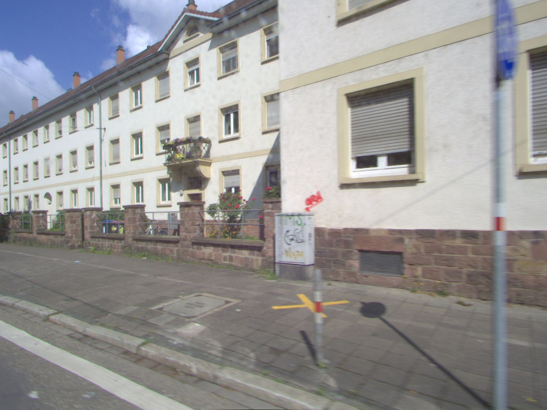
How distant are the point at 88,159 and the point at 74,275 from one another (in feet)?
66.4

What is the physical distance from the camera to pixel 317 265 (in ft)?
22.0

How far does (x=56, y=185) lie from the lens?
28320 millimetres

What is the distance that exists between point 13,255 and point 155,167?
9.37 meters

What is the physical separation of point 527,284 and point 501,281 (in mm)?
296

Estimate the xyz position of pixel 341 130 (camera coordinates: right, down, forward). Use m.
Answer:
(1.28, -1.36, 6.49)

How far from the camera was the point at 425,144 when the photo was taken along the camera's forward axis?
566 centimetres

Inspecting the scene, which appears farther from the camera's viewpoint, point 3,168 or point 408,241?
point 3,168

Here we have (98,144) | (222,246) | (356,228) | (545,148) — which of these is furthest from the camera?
(98,144)

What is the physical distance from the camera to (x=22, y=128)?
108ft

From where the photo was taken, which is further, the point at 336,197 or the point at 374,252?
the point at 336,197

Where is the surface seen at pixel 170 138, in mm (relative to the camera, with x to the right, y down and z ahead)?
(-5859, -3618, 18897)

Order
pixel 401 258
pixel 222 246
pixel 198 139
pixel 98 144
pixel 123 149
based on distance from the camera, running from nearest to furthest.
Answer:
pixel 401 258
pixel 222 246
pixel 198 139
pixel 123 149
pixel 98 144

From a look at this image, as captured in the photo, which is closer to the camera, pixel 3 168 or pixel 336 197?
pixel 336 197

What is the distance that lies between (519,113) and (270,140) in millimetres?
10649

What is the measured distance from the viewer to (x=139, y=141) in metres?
21.2

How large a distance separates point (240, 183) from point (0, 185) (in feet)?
123

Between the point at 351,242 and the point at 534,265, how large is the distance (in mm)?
2606

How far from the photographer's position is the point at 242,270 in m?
7.81

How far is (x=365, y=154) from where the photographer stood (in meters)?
6.39

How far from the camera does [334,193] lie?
21.6ft

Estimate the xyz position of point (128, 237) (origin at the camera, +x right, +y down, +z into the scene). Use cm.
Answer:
(-476, 103, 1078)

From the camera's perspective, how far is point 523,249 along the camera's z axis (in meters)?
4.87
